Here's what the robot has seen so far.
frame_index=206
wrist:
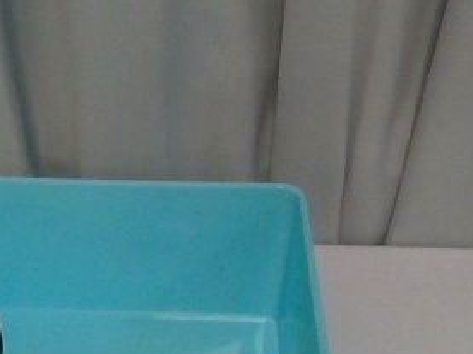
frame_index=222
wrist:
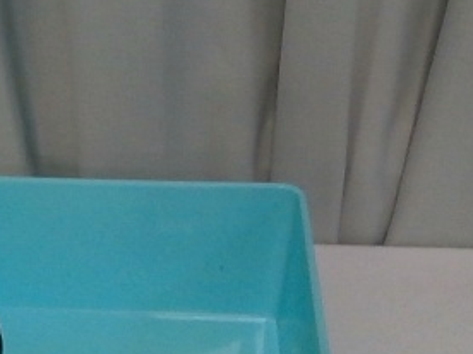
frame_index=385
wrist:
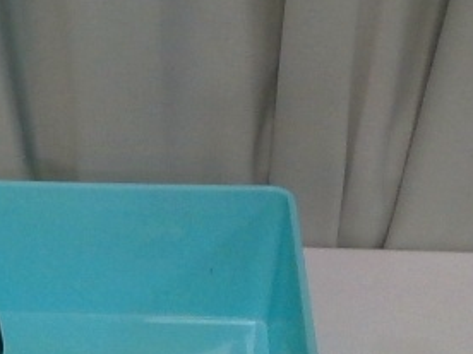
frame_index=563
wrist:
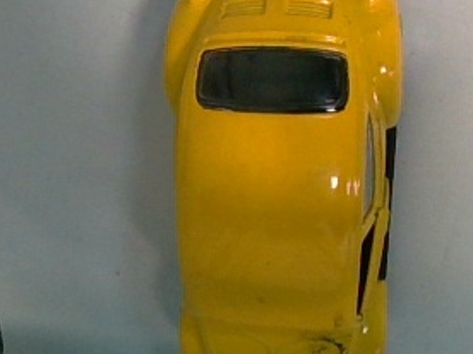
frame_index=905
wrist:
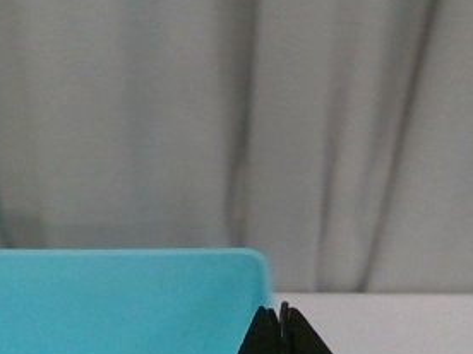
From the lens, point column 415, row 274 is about 51.4 cm away.
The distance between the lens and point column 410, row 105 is 42.7 cm.
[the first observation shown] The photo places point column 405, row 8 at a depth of 42.4 cm.
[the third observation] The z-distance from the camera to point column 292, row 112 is 45.4 cm.
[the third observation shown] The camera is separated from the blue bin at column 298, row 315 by 32.6 cm.
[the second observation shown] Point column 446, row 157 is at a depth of 48.2 cm.
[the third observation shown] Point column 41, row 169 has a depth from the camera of 48.8 cm.
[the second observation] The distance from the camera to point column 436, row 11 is 43.0 cm.
